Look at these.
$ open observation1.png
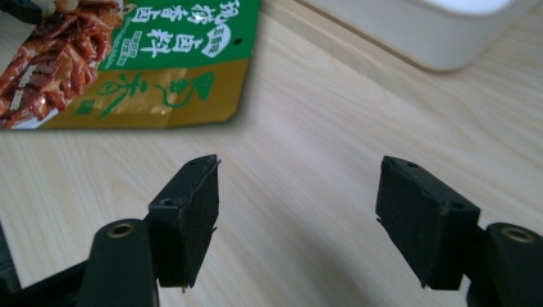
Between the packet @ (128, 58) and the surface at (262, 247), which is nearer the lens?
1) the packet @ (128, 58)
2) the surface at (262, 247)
2) the surface at (262, 247)
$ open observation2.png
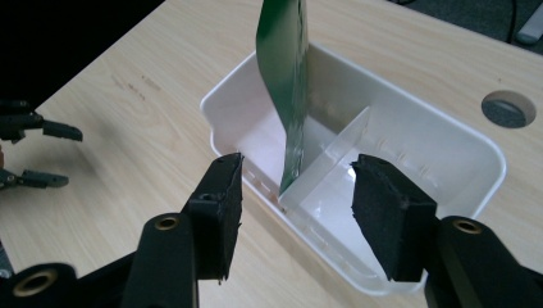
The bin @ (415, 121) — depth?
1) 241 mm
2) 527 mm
1) 241 mm
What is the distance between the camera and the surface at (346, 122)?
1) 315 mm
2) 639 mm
1) 315 mm
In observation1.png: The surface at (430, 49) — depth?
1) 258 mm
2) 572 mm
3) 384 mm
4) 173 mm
4) 173 mm
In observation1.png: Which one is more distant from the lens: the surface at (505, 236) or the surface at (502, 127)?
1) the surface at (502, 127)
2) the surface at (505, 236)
1) the surface at (502, 127)
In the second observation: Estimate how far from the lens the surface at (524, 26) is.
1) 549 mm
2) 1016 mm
2) 1016 mm
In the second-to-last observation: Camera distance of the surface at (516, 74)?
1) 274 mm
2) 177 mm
2) 177 mm
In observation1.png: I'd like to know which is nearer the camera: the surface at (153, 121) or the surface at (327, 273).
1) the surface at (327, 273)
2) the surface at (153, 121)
1) the surface at (327, 273)
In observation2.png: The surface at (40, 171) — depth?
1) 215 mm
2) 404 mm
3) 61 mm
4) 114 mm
2) 404 mm
